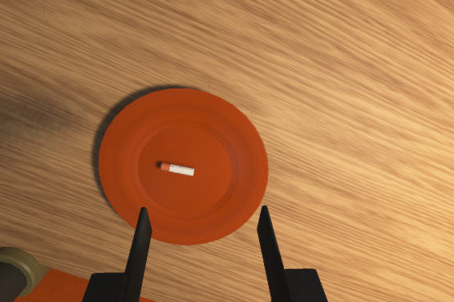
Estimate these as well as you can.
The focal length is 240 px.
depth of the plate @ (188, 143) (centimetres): 31
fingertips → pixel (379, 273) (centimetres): 41
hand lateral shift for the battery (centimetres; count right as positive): -4
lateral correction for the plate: left
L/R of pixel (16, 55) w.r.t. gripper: left
